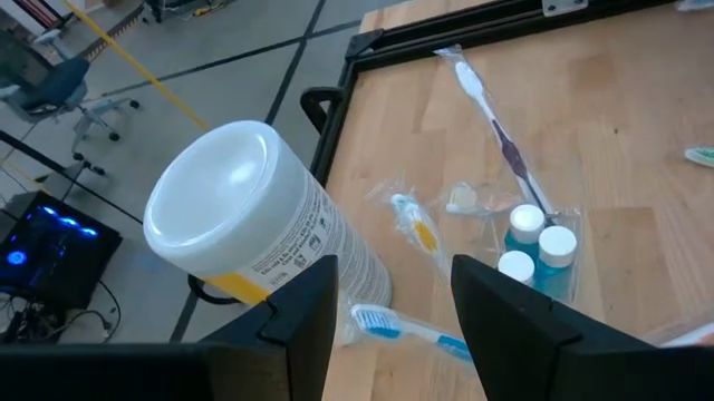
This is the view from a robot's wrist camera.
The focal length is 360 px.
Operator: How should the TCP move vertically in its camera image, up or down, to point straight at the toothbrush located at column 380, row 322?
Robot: down
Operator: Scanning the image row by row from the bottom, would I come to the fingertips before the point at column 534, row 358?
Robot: no
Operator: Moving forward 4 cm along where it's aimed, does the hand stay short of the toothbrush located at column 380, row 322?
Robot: yes
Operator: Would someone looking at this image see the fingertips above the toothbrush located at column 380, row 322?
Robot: yes
